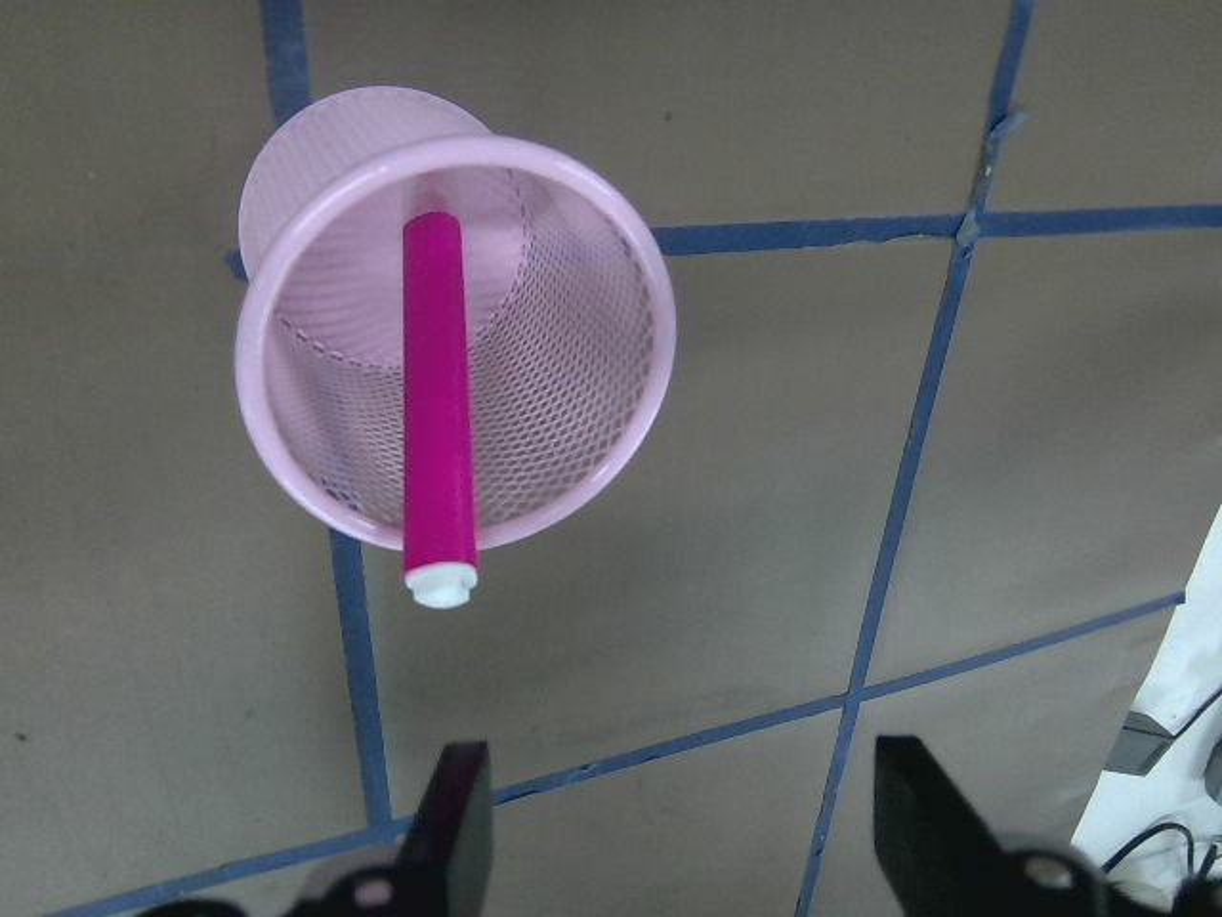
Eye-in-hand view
Report the point-to-point distance between the pen at [434, 402] and the cup at [638, 365]. Report lengths in m. Roughly is fine.
around 0.05 m

